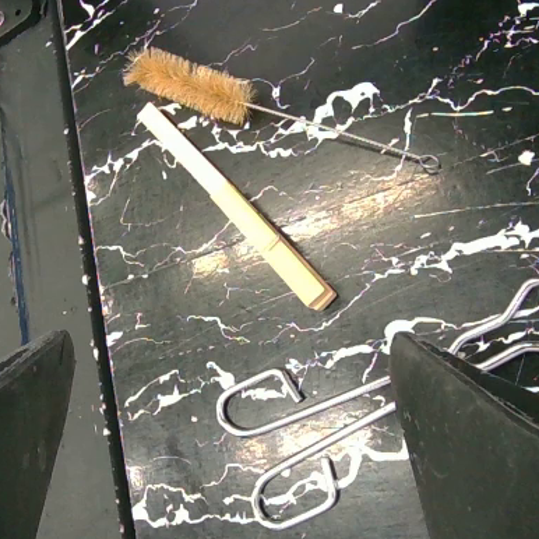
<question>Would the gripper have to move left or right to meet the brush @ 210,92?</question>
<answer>Left, that's it.</answer>
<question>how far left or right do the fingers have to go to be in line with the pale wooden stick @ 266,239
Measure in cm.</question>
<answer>1.8 centimeters right, approximately.</answer>
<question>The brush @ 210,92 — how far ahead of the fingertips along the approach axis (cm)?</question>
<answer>Roughly 20.3 centimeters ahead of the tips.</answer>
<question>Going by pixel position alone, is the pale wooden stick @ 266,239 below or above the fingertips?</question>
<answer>The pale wooden stick @ 266,239 appears above the fingertips in the image.</answer>
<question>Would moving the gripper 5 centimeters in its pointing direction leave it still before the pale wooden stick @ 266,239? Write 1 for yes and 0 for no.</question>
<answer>1</answer>
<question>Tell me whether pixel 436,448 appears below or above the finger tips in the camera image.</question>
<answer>In the camera image, pixel 436,448 is below the finger tips.</answer>
